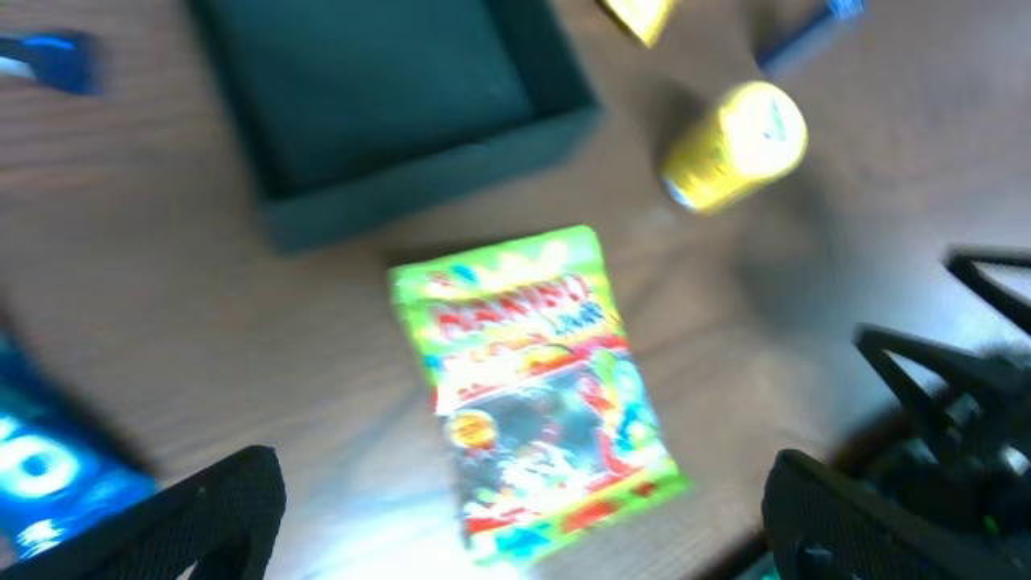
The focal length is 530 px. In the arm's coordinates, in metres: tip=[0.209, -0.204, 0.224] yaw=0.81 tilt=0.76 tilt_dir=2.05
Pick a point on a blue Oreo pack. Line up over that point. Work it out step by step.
Blue Oreo pack: at (70, 485)
Going straight down, the gripper lands at: (401, 439)
Offset right in the picture ~ -0.148 m
Offset up in the picture ~ -0.020 m
Picture right, in the arm's axes = (cos(yaw), sin(yaw)) = (cos(0.81), sin(0.81)) = (0.689, 0.724)
Picture up, in the arm's axes = (-sin(yaw), cos(yaw)) = (-0.724, 0.689)
Move = offset right * picture right + offset up * picture up = -0.148 * (0.689, 0.724) + (-0.020) * (-0.724, 0.689) = (-0.087, -0.121) m
New position = tip + move = (0.209, -0.204) + (-0.087, -0.121) = (0.122, -0.325) m
Distance to move = sqrt((-0.087)**2 + (-0.121)**2) = 0.149 m
Lined up before the move (within 0.02 m)? 0.149 >= 0.02, so no
